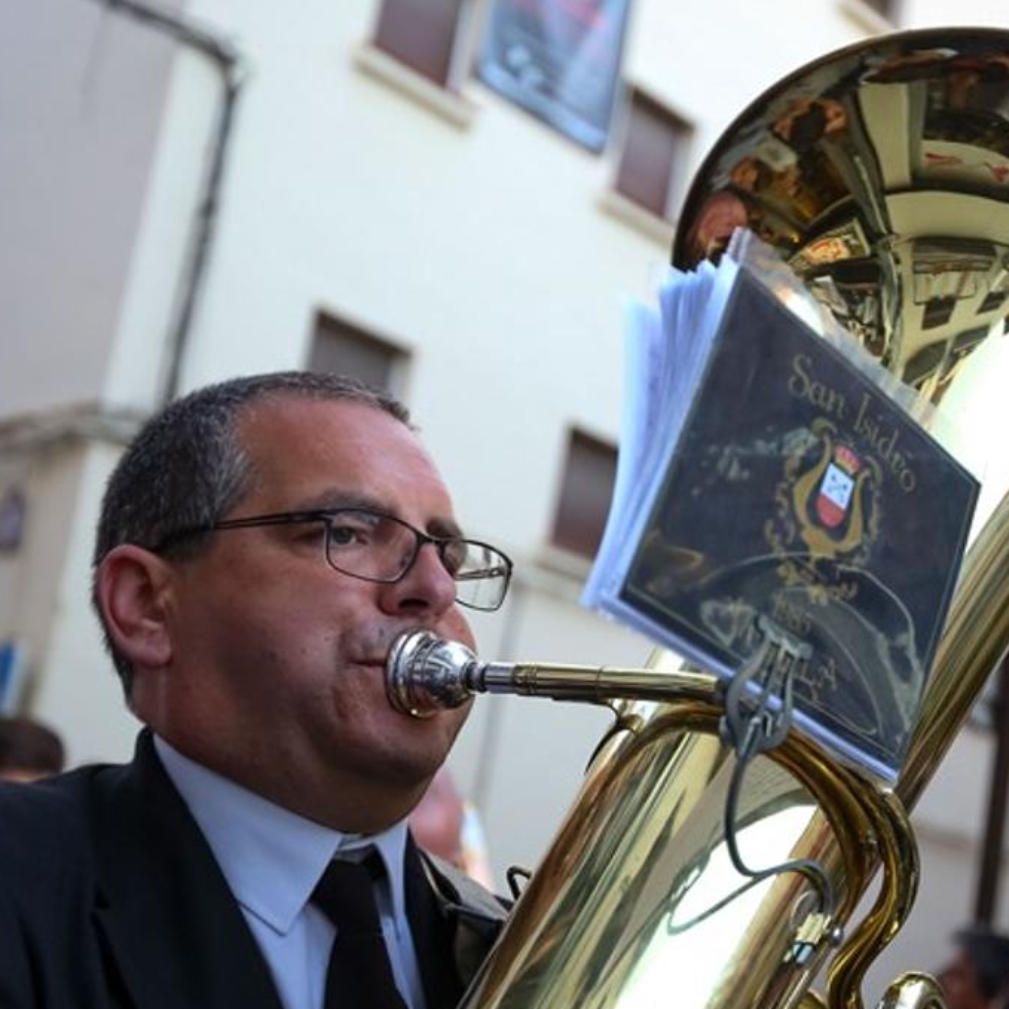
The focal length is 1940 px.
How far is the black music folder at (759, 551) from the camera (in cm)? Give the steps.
Opposite edges: (679, 272), (893, 782)
Actual size ≈ 36.2 cm
Apparent size = sqrt((893 - 679)^2 + (782 - 272)^2) = 553 px
Distance from the camera = focal length * actual size / apparent size = 1940 * 36.2 / 553 = 127.0 cm
